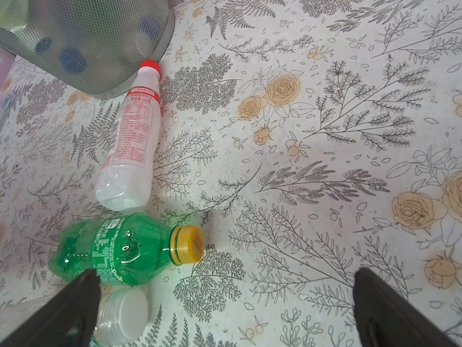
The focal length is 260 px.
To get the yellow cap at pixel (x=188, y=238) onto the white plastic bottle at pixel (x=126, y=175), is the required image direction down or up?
up
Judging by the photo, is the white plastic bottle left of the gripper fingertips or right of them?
left
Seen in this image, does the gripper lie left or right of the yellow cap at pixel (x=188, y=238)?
right
